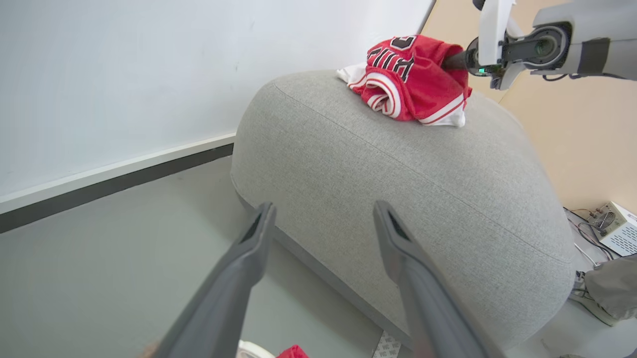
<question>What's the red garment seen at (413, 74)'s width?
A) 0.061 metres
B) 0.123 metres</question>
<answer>B)</answer>
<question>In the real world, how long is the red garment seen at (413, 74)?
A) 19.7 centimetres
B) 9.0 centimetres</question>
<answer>A)</answer>
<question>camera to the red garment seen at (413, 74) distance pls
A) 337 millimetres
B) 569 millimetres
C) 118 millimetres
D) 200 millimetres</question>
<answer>A)</answer>
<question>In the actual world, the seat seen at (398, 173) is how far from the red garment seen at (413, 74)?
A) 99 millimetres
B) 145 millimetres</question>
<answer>B)</answer>
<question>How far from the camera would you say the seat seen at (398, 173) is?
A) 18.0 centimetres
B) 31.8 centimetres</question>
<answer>B)</answer>
